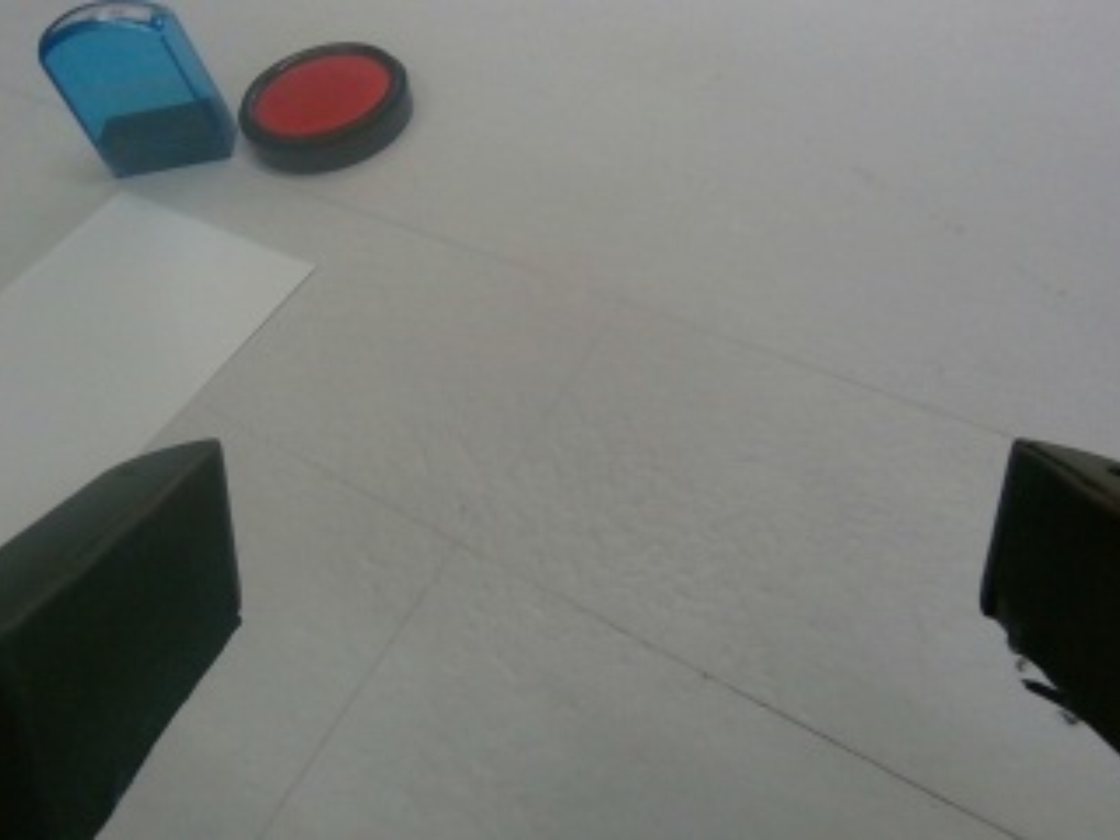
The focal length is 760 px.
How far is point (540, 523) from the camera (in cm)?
19.8
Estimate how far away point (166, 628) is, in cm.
7.7
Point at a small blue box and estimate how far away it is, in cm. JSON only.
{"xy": [120, 57], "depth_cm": 27.0}
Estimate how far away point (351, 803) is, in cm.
16.6
